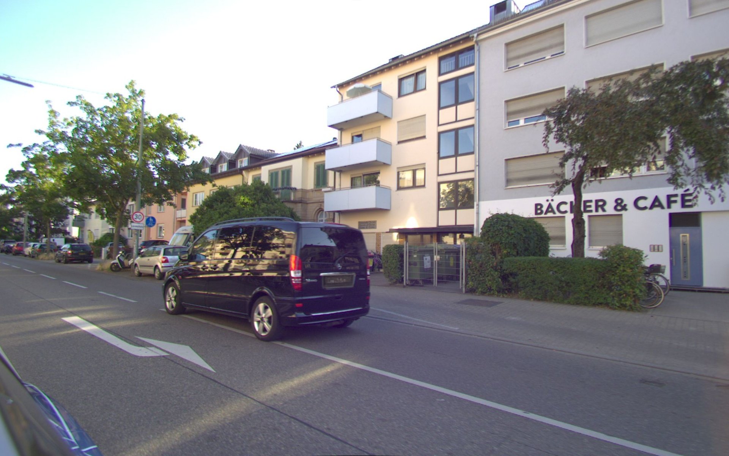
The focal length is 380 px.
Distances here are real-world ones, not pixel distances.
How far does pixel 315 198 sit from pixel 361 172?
4.49 metres

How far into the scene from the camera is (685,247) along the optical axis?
1389cm

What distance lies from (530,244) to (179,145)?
1888cm

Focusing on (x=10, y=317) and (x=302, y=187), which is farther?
(x=302, y=187)

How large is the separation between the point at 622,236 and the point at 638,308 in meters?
7.60

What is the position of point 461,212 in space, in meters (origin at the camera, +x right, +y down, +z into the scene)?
(5.35, -0.74, 19.81)

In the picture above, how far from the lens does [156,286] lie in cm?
1438

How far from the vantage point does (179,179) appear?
21717 millimetres

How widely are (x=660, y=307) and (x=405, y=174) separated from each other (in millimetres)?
16446

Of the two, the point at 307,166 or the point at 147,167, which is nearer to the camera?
the point at 147,167

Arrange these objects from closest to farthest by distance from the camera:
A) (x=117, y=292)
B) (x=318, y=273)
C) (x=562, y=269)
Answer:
(x=318, y=273)
(x=562, y=269)
(x=117, y=292)

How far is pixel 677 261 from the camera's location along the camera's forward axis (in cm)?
1403

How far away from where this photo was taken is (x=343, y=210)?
76.0 feet

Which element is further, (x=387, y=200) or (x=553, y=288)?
(x=387, y=200)

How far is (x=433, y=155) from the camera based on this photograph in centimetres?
2099

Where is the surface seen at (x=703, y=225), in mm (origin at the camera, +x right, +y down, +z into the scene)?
(12451, -57, 13684)

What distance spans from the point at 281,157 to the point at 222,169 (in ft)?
29.1

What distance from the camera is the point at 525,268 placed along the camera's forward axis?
34.3ft

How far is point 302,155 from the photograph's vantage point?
89.6ft

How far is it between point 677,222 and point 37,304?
20.2 meters

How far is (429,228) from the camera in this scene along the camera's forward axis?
65.5 ft

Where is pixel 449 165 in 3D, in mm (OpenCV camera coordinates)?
(4878, -3186, 20405)

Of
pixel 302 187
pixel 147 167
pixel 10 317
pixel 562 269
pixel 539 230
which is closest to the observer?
pixel 10 317
